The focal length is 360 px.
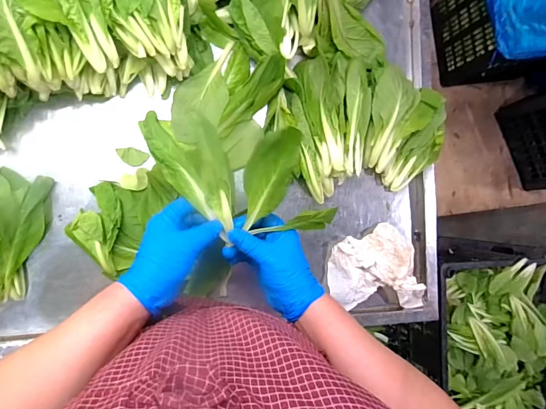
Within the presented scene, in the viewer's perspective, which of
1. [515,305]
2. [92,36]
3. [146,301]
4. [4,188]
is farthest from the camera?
[515,305]

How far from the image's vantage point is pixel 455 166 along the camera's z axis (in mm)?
1293

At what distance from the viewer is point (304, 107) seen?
0.536 metres

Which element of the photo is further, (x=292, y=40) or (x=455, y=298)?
(x=455, y=298)

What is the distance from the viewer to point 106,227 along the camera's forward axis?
46.5 cm

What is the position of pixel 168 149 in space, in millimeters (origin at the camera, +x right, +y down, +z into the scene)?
(-121, -64, 399)

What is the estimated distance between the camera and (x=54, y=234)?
0.484m

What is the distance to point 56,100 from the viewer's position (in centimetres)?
48.5

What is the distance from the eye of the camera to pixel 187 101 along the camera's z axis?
1.705ft

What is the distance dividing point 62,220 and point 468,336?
0.884 meters

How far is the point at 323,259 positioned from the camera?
0.575 metres

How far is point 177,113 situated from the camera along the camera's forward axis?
51.7cm

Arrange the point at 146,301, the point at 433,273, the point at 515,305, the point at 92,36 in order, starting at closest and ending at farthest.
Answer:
1. the point at 146,301
2. the point at 92,36
3. the point at 433,273
4. the point at 515,305

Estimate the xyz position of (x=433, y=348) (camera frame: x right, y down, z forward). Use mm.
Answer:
(379, 346, 903)

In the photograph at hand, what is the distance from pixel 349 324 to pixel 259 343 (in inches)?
5.12

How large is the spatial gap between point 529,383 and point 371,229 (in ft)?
2.300

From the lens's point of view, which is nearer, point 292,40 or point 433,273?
point 292,40

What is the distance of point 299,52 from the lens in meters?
0.556

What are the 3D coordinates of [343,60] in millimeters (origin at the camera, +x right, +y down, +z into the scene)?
(107, -225, 559)

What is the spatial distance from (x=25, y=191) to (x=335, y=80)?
0.469 metres

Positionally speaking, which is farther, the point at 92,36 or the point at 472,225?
the point at 472,225

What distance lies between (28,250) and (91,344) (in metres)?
0.223

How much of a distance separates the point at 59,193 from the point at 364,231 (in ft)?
1.532
